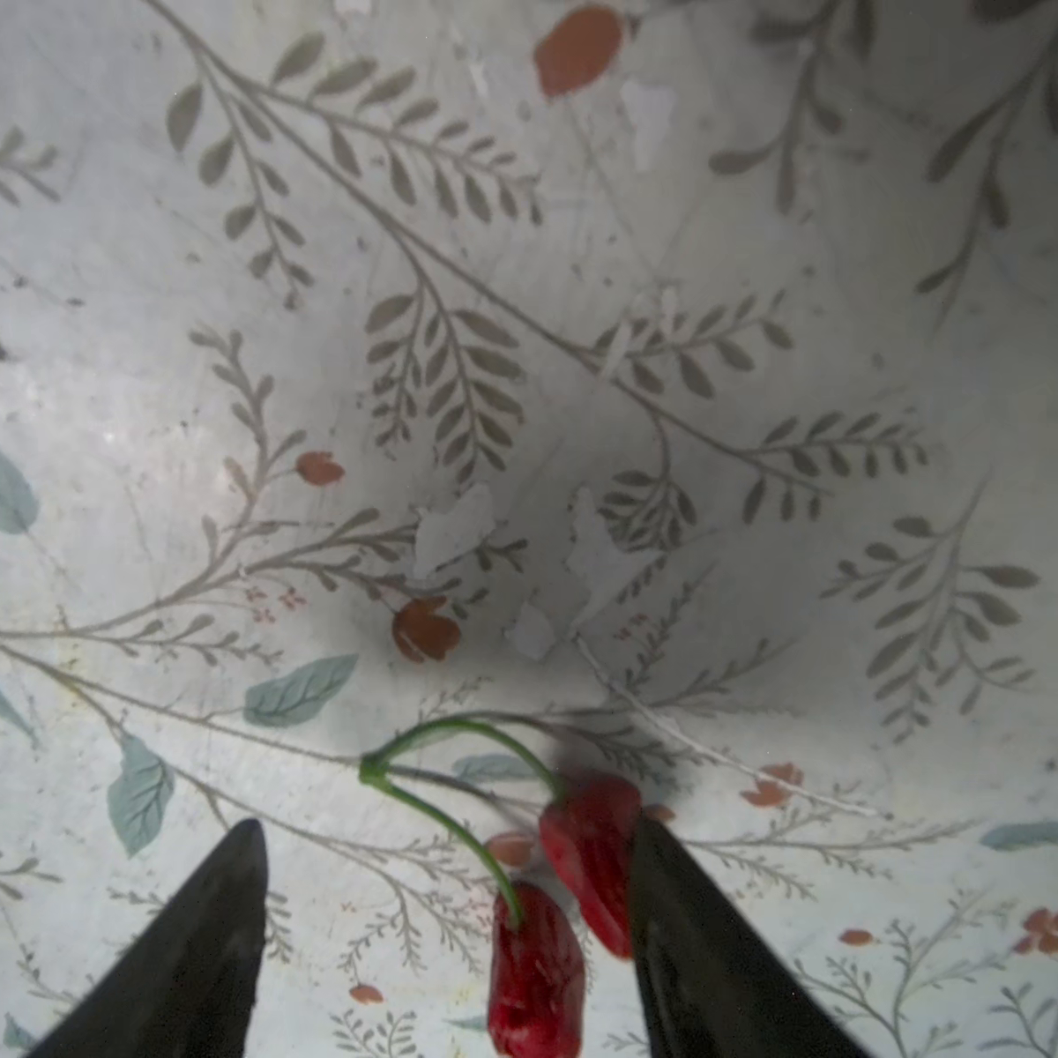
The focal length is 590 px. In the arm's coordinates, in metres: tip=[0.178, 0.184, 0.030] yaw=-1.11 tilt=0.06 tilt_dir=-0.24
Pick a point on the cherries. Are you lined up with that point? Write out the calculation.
Cherries: pixel (589, 860)
Where the gripper would land: (441, 747)
Offset right in the image ≈ 0.026 m
Offset up in the image ≈ -0.012 m
Image right, in the arm's axes = (cos(yaw), sin(yaw)) = (cos(-1.11), sin(-1.11)) = (0.445, -0.896)
Image up, in the arm's axes = (-sin(yaw), cos(yaw)) = (0.896, 0.445)
Move = offset right × image right + offset up × image up = 0.026 × (0.445, -0.896) + (-0.012) × (0.896, 0.445) = (0.001, -0.029) m
Goal = tip + move = (0.178, 0.184) + (0.001, -0.029) = (0.179, 0.155) m
Distance to move = √(0.001² + (-0.029)²) = 0.029 m
Lined up (within 0.02 m)? 0.029 ≥ 0.02, so no
